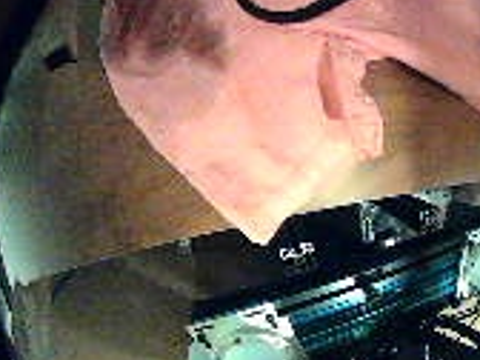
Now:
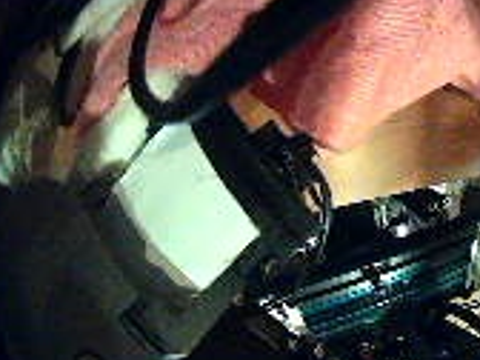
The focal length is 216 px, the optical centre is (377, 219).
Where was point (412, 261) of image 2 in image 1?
[403, 269]
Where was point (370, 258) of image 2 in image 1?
[359, 266]
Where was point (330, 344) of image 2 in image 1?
[321, 356]
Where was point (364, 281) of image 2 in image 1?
[354, 290]
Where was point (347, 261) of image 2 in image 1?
[335, 269]
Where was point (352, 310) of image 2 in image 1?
[342, 321]
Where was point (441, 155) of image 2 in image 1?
[433, 160]
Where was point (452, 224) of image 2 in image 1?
[440, 233]
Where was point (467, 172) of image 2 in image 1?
[457, 178]
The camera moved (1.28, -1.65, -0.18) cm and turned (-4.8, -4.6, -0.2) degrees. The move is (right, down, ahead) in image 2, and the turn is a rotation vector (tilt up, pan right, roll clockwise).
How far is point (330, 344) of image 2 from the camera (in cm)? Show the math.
Match in image 1: (321, 356)
Lens distortion: too large to triangulate
Depth by eye ≈ 36.4 cm
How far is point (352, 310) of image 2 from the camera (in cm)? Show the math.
Match in image 1: (342, 321)
Lens distortion: too large to triangulate
Depth by eye ≈ 34.8 cm
